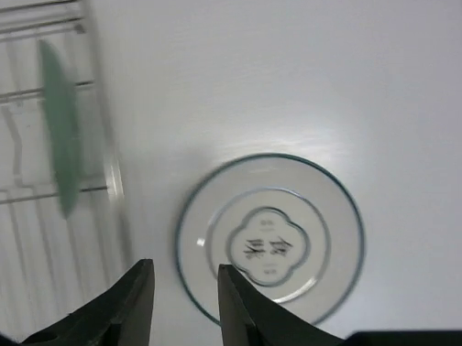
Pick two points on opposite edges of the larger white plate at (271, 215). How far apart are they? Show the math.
Real span ≈ 20.5 cm
Edges: (176, 238), (363, 238)
Apparent span = 363 - 176 = 187 px
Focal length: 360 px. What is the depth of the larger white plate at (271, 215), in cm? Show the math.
Depth = focal length · real span / apparent span = 360 · 20.5 / 187 = 39.5 cm
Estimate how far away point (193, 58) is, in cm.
38.0
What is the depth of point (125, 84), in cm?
38.5
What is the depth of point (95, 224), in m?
0.40
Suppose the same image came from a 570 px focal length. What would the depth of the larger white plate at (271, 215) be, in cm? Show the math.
Depth = focal length · real span / apparent span = 570 · 20.5 / 187 = 62.5 cm
